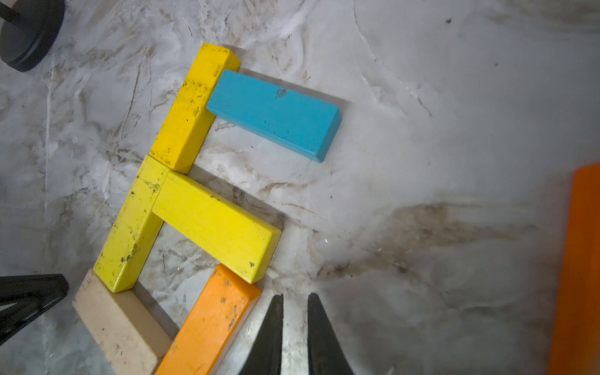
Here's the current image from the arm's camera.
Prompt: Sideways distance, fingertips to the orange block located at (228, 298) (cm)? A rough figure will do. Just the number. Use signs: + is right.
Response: -4

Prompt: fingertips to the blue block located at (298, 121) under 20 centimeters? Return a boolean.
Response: True

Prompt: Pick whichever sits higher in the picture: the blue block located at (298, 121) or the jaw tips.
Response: The blue block located at (298, 121)

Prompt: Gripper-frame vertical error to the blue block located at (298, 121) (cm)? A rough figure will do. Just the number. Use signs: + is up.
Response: 6

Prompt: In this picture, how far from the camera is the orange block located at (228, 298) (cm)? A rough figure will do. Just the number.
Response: 12

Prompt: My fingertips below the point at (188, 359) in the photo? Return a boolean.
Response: False

